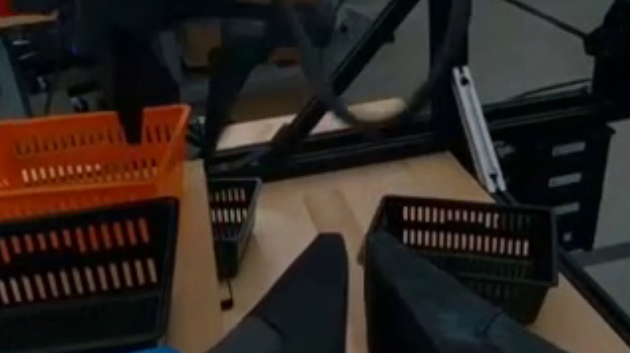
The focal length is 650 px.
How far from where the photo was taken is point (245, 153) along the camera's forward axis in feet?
2.647

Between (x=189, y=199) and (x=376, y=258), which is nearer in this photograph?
(x=376, y=258)

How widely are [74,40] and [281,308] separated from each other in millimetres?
314

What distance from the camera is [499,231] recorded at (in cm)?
60.3

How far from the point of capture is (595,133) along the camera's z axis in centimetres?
84.8

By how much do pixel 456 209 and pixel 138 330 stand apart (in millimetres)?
354

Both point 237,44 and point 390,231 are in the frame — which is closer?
point 237,44

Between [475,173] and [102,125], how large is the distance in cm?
44.9

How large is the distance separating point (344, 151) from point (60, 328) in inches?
19.76

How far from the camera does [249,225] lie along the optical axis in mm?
655

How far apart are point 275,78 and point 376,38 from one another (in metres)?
2.019

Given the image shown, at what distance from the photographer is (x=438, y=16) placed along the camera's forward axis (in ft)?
2.420

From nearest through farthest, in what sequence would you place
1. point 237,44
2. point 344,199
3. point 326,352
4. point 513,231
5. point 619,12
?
point 326,352
point 237,44
point 513,231
point 344,199
point 619,12

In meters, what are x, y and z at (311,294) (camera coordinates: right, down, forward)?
(-0.001, 0.015, 0.081)

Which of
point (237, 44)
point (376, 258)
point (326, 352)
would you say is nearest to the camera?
point (326, 352)

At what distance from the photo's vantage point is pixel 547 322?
0.536m

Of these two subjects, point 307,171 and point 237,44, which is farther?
point 307,171

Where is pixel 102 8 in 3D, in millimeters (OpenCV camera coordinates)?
(-103, -81, 307)

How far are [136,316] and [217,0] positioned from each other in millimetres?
178

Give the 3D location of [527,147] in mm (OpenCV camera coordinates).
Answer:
(274, -38, 835)

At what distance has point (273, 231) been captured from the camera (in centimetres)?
69.2

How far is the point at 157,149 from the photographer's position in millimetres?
469

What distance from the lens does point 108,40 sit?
0.347 m
